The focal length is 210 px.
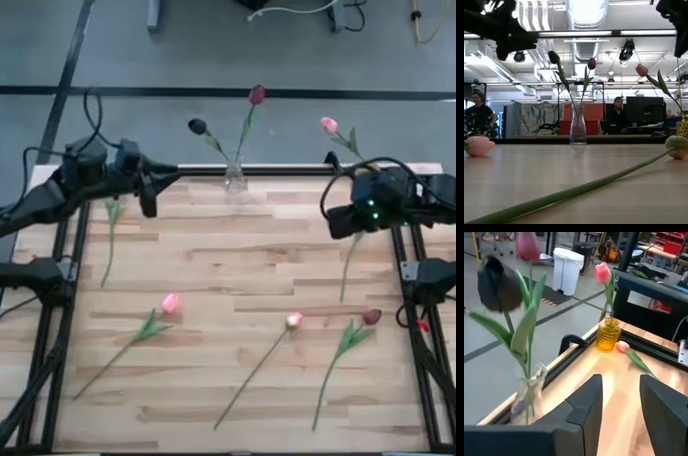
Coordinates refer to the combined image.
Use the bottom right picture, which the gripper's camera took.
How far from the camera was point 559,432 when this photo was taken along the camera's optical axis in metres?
0.04

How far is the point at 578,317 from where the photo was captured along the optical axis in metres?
2.79

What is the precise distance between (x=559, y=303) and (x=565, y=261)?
0.65 m

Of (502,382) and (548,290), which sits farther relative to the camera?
(548,290)

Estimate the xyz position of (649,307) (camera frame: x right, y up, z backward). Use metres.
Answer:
(0.540, 0.272, -1.466)

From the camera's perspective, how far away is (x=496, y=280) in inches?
6.45

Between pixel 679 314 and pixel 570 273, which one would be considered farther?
pixel 570 273

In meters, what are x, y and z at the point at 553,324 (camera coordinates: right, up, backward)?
(-0.261, 0.232, -2.506)

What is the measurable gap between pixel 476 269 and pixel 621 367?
3640mm

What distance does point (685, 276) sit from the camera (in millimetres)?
1058

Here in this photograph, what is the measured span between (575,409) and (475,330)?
7.494ft

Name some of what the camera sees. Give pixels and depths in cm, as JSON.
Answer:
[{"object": "yellow vase", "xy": [609, 335], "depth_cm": 62.5}]

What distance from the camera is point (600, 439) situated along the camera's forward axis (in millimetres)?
393

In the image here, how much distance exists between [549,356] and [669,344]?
54.01 inches

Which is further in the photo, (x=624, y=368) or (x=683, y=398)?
(x=624, y=368)

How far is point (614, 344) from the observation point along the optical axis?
0.65 m

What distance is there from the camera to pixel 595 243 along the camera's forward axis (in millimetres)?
5136

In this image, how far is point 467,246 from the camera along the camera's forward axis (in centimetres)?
443.9
